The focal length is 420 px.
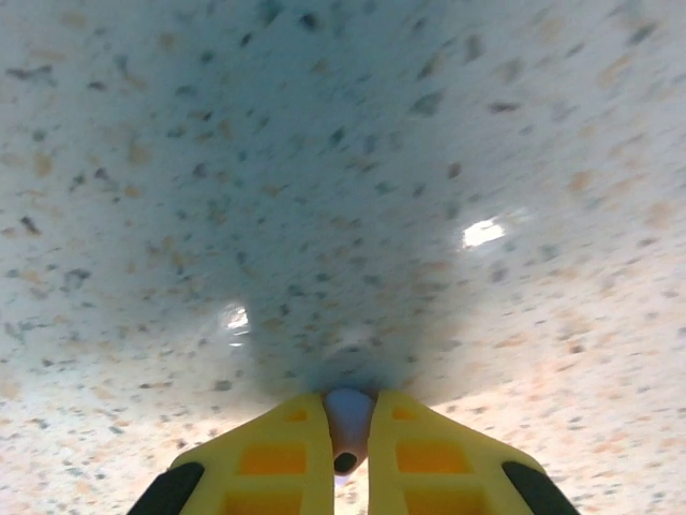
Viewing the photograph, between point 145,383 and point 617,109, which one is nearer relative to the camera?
point 617,109

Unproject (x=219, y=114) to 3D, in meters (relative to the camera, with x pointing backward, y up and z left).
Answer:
(-0.065, 0.023, 0.020)

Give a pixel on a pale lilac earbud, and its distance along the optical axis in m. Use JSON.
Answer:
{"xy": [345, 424], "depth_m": 0.084}

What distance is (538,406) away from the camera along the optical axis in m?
0.096

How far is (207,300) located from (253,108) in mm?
38

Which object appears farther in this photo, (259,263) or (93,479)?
(93,479)

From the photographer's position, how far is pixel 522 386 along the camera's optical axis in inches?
3.67

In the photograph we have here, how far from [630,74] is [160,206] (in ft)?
0.256

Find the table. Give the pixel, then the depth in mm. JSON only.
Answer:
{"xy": [343, 161], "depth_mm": 69}

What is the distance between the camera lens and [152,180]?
0.070 meters

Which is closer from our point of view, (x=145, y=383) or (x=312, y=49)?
(x=312, y=49)

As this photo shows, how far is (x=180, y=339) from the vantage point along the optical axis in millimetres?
86

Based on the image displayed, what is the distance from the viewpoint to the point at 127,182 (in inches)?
2.77

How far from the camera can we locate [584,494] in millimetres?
112

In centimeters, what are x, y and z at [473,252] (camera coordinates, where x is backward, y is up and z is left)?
(-7.7, 0.2, -2.4)

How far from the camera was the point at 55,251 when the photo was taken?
7.6cm

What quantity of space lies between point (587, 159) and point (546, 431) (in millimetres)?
66

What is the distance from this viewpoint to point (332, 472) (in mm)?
61

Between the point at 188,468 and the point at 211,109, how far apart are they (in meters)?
0.055
